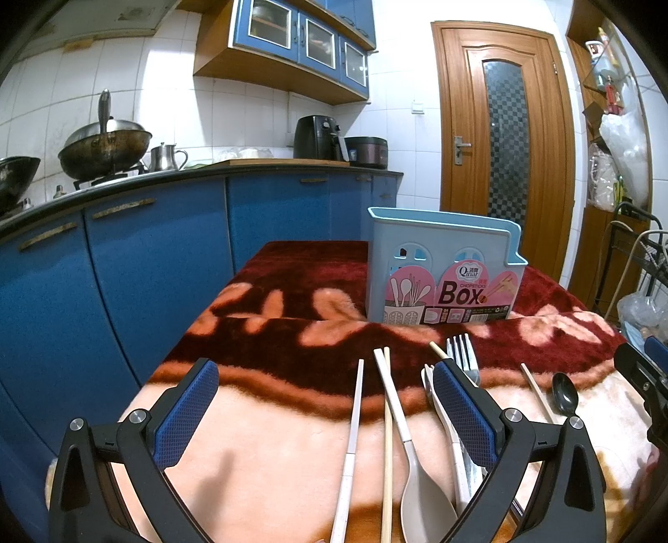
Between the pale wooden chopstick near (387,451) and the spot at (499,120), the more distant from the lens is the spot at (499,120).
From the look of it, the white chopstick near (353,430) is 141 mm from the camera.
The distance between the camera and the metal fork near (461,355) comes out to 185 mm.
From the viewpoint of this photo, the spot at (348,431) is 144 mm away.
Of the spot at (398,227) and the spot at (133,229), the camera is farther from the spot at (133,229).
The estimated distance from the pale wooden chopstick near (387,451) to the spot at (500,269) is 213 mm.
